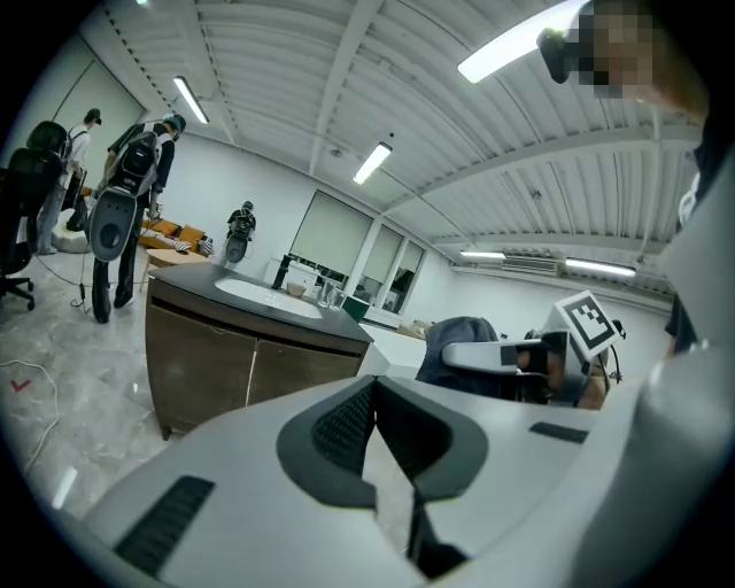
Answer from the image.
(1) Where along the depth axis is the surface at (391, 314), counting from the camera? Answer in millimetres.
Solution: approx. 4805 mm
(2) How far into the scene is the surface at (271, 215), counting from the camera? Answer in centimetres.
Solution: approx. 331.0 cm
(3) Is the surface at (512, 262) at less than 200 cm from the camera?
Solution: no
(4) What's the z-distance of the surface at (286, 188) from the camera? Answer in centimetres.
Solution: approx. 332.2 cm
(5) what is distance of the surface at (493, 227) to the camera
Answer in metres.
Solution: approx. 2.887 m
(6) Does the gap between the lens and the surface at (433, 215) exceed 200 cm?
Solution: yes
